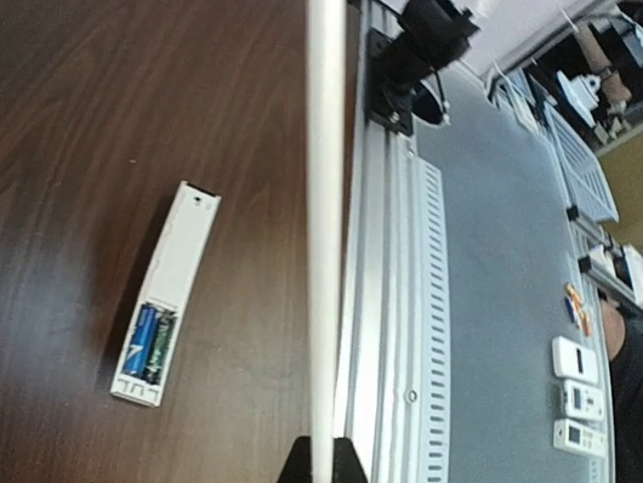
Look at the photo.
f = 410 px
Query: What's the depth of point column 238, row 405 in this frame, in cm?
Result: 25.7 centimetres from the camera.
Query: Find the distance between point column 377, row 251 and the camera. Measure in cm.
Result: Roughly 38.1 centimetres.
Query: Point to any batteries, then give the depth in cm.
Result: column 152, row 344, 22.2 centimetres
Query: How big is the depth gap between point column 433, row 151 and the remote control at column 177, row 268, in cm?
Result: by 25.4 centimetres
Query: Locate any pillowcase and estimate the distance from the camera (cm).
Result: I don't see the pillowcase anywhere in the frame.
